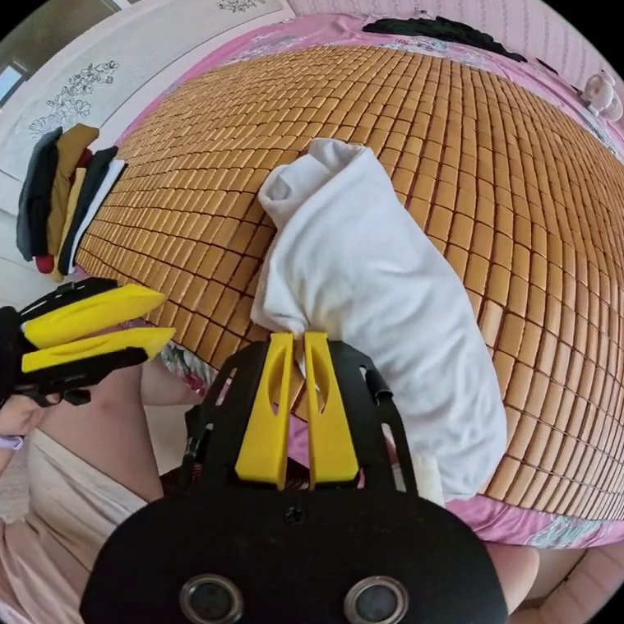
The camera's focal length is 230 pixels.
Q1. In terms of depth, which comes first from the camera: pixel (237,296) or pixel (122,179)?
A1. pixel (237,296)

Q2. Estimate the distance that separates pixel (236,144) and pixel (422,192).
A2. 315 mm

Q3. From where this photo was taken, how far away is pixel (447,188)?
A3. 226 mm

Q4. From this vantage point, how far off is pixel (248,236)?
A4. 263 mm

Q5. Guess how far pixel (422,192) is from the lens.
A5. 231 mm

